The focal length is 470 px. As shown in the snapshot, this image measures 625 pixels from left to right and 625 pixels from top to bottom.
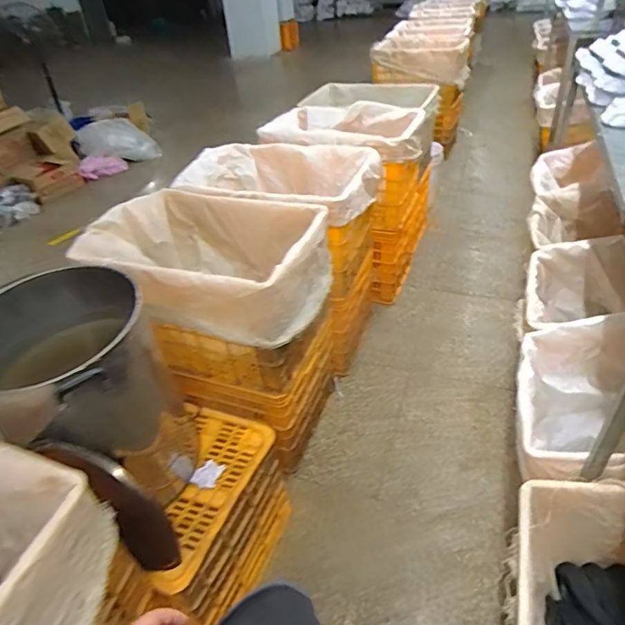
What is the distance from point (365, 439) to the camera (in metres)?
1.728

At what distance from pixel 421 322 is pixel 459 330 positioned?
0.180 m

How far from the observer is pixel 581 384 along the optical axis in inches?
54.96

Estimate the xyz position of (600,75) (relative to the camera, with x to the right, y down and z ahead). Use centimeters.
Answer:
(98.9, -81.3, 160.3)

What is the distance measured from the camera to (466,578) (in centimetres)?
133.4

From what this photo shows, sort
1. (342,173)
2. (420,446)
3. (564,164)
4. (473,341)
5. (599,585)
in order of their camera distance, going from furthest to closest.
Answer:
(564,164), (473,341), (342,173), (420,446), (599,585)

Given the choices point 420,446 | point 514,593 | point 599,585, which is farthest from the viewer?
point 420,446

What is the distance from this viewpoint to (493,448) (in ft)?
5.483

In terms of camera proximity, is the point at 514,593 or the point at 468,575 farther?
the point at 468,575

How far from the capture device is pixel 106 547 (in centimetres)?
81.1

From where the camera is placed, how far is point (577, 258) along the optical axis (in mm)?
1749

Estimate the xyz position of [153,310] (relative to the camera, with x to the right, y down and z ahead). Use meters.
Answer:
(-0.453, -0.007, 1.327)

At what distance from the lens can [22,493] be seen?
76.5cm

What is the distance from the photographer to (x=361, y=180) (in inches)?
64.34

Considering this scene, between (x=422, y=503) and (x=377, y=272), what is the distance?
3.648 feet

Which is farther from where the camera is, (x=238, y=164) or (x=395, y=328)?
(x=395, y=328)

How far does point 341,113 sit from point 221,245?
1.070 meters

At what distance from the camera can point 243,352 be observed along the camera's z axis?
1.415 m

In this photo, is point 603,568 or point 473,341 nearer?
point 603,568

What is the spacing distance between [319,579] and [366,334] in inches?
42.32

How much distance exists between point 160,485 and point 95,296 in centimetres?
50.8

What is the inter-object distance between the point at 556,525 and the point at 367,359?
1.064 meters

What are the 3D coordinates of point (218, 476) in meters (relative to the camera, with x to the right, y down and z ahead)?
(-0.244, 0.426, 1.217)
